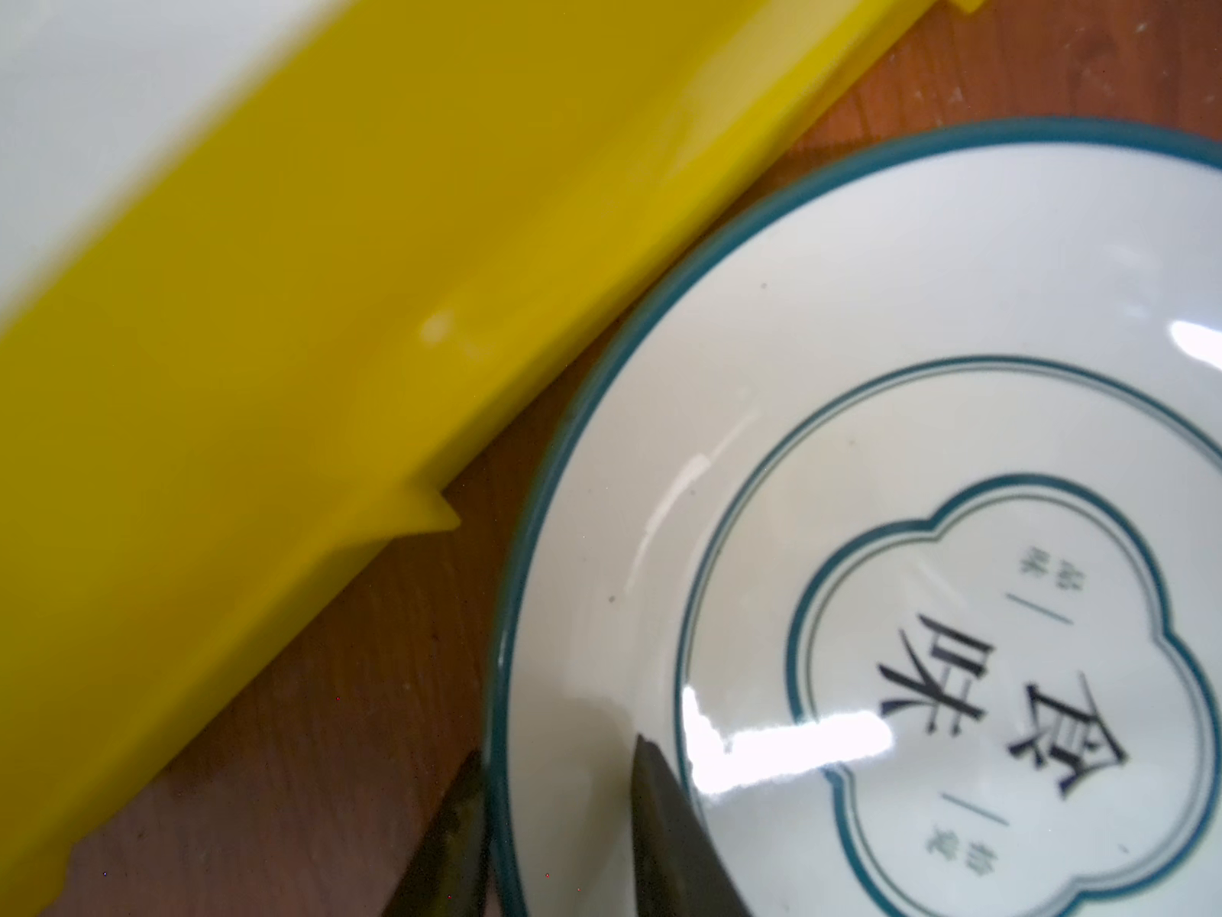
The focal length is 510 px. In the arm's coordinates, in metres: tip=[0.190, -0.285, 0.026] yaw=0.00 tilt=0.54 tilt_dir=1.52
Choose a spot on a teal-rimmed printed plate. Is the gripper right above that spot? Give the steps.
Teal-rimmed printed plate: pixel (910, 555)
Spot straight below the gripper: (560, 772)
Error right in the picture ≈ 0.072 m
Error up in the picture ≈ 0.036 m
Picture right, in the arm's axes = (cos(yaw), sin(yaw)) = (cos(0.00), sin(0.00)) = (1.000, 0.000)
Picture up, in the arm's axes = (-sin(yaw), cos(yaw)) = (0.000, 1.000)
Move = error right · picture right + error up · picture up = 0.072 · (1.000, 0.000) + 0.036 · (0.000, 1.000) = (0.072, 0.036) m
Target = tip + move = (0.190, -0.285) + (0.072, 0.036) = (0.262, -0.249) m
Distance to move = √(0.072² + 0.036²) = 0.080 m
Lined up (within 0.02 m)? 0.080 ≥ 0.02, so no
